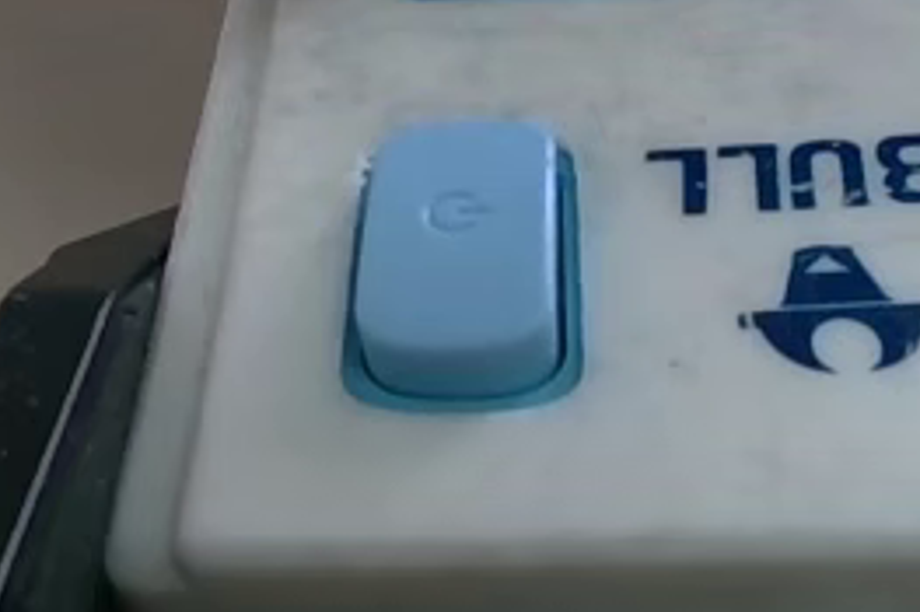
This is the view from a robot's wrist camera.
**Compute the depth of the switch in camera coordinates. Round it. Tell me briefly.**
The switch sits about 3 inches away.

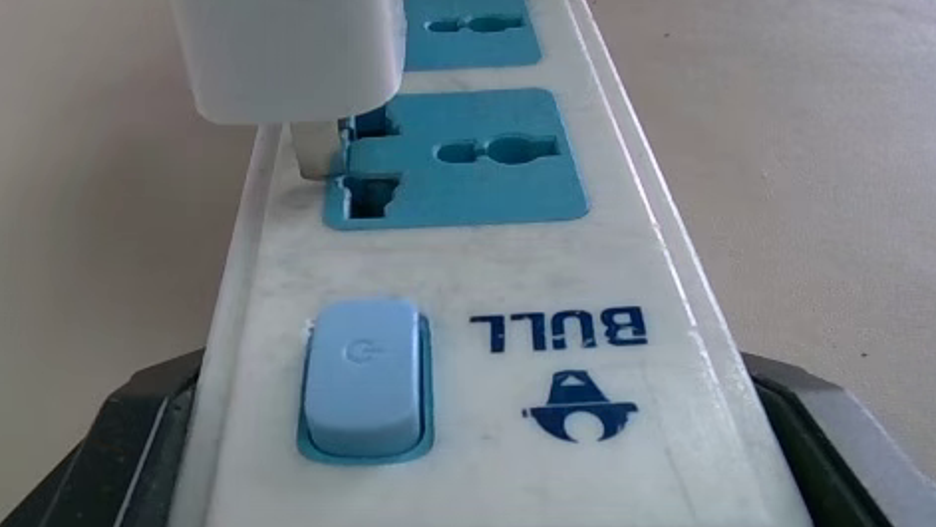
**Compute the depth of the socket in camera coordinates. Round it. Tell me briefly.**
The socket sits about 4 inches away.

